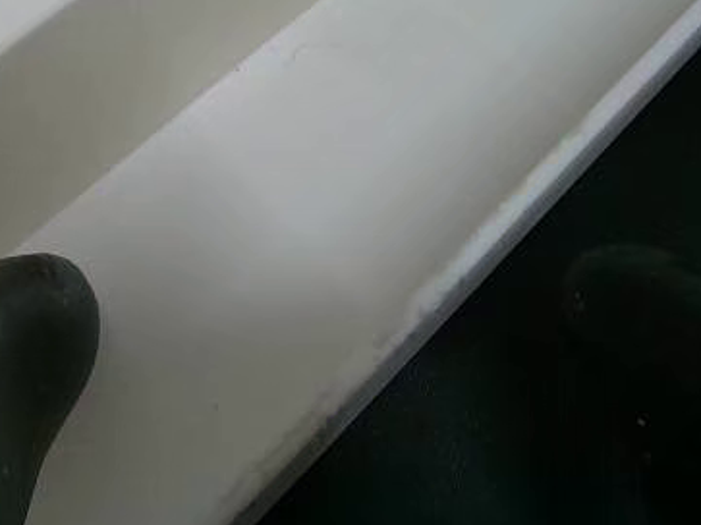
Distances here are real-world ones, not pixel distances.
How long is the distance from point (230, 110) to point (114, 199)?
0.029m

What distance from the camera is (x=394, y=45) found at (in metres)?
0.158

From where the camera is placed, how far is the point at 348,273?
0.123 metres

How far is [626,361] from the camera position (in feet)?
0.300

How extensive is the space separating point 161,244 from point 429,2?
8.1 cm

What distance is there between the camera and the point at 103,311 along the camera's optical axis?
0.114m

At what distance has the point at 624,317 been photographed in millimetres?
91

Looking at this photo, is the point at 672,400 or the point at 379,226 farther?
the point at 379,226

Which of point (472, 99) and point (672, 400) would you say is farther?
point (472, 99)

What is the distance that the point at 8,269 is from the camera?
0.277 feet

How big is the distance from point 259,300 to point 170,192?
1.08 inches

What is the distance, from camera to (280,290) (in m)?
0.121

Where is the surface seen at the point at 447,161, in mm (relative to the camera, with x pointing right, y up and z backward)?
(16, 17, -137)

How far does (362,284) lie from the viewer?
120mm

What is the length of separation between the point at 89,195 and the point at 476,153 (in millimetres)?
67

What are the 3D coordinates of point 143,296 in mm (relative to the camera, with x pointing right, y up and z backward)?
(-32, -5, -118)

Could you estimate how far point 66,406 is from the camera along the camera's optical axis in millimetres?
85

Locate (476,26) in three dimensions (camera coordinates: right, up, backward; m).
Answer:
(0.025, 0.048, -0.162)

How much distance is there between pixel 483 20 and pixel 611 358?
9.2 cm

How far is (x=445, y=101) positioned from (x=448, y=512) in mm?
76
